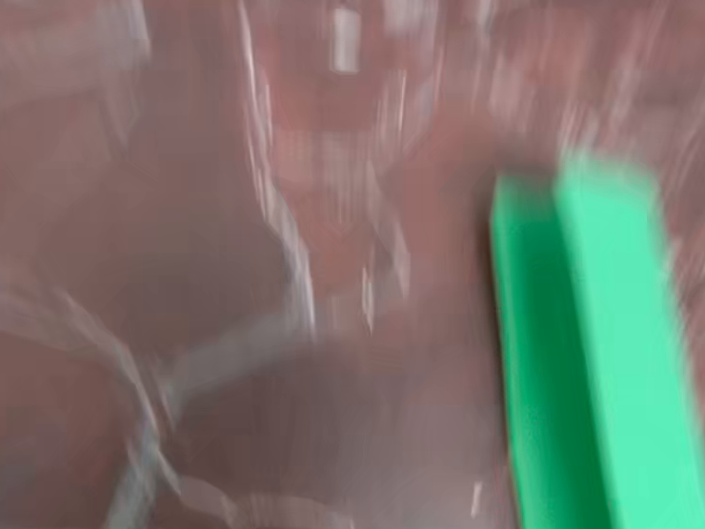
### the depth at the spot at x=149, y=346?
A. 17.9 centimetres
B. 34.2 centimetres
A

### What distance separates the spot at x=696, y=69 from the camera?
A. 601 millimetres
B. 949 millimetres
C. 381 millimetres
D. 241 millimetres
D

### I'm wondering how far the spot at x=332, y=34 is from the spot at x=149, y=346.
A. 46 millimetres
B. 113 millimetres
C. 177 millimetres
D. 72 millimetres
B

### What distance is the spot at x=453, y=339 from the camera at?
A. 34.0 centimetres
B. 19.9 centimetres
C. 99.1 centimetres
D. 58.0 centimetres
B

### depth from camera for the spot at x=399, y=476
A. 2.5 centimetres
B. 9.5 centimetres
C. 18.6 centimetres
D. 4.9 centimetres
C

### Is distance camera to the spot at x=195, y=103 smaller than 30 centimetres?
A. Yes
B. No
A

